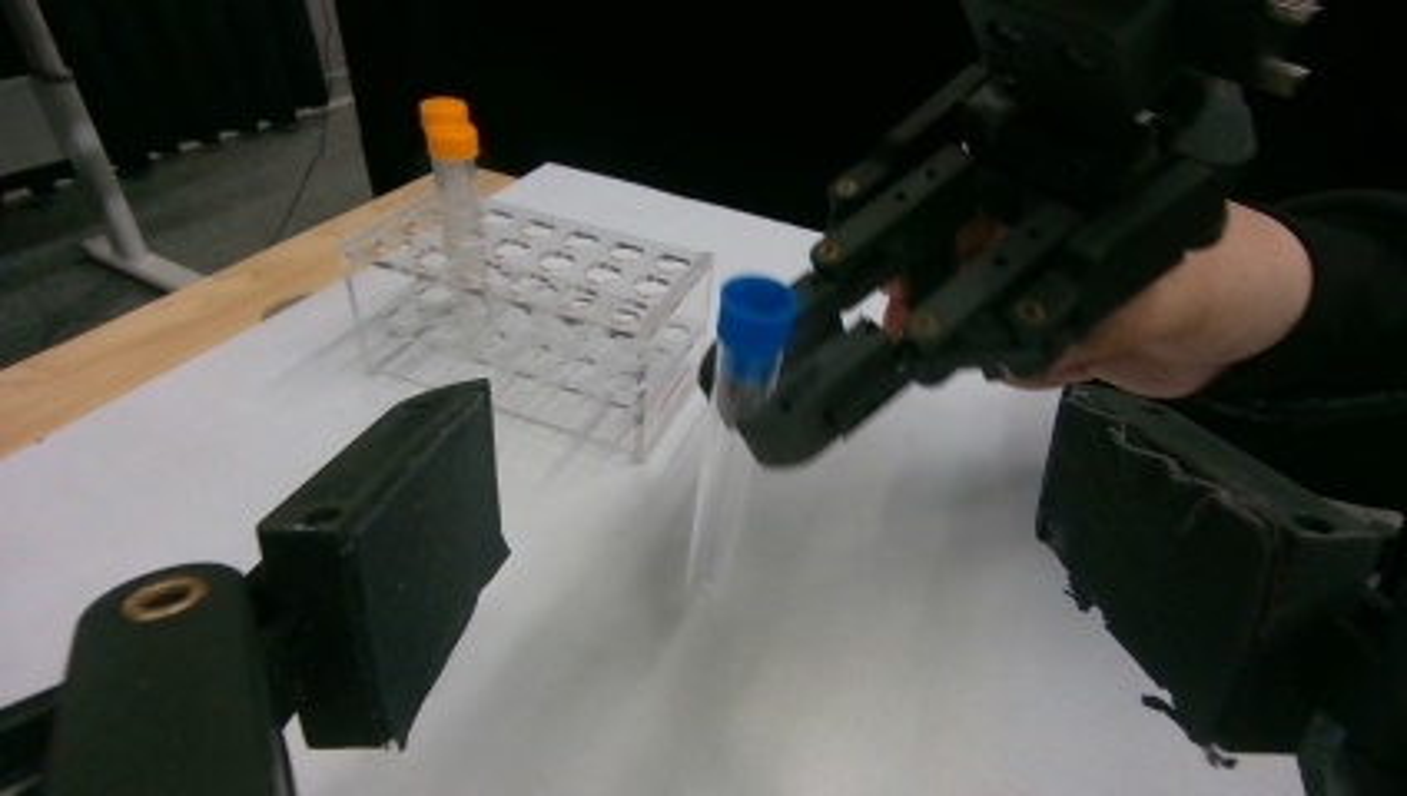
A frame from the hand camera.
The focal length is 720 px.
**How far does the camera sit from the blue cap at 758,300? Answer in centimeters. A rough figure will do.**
16 centimeters

